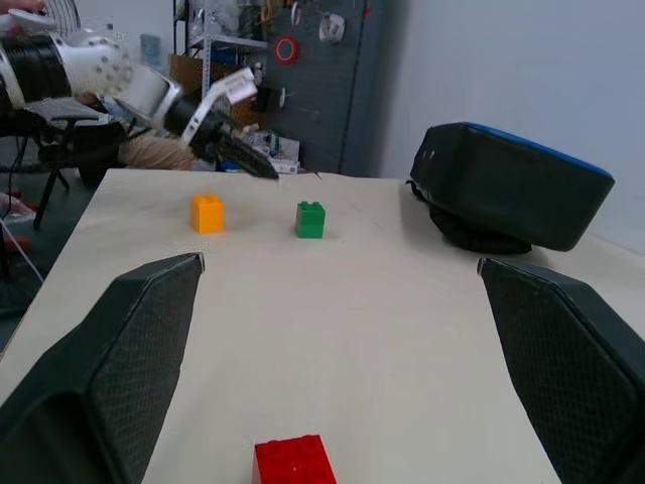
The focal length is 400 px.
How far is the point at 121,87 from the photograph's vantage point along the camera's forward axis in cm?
41.7

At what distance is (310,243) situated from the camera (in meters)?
0.492

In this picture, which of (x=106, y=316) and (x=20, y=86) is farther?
(x=20, y=86)

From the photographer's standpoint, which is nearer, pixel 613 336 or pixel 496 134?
pixel 613 336

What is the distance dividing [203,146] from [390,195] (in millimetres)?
404

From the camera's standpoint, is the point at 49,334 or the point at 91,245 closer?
the point at 49,334

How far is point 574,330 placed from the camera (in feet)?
0.217

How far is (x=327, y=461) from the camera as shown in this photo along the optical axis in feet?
0.562

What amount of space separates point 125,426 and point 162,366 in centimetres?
1.5

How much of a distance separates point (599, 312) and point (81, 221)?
0.496 meters

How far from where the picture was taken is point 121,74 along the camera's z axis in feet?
1.332

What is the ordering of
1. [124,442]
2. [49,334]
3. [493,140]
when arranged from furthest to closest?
[493,140] > [49,334] > [124,442]

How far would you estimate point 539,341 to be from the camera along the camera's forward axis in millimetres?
76

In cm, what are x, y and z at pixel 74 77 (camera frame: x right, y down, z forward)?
(-23.4, -15.5, 37.9)

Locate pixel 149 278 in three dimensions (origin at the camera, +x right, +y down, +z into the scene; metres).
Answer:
(-0.031, 0.007, 0.074)

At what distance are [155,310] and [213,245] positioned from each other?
0.381 m

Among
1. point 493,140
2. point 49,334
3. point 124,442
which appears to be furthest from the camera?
point 493,140

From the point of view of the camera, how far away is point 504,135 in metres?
0.484

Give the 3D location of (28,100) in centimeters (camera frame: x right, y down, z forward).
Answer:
(-27.1, -12.9, 36.9)

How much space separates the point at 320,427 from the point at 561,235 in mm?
412

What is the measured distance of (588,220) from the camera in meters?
0.487

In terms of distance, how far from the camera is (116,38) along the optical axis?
399 millimetres

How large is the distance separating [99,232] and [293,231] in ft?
0.736
